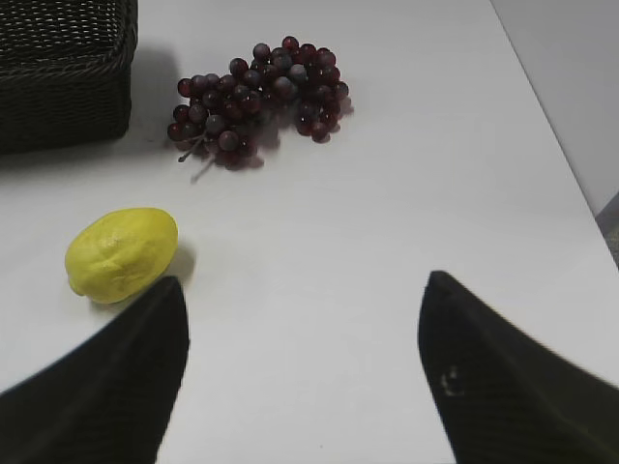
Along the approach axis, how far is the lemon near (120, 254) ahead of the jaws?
204 millimetres.

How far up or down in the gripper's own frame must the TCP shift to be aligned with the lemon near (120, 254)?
95 millimetres down.

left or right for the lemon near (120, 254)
Left.

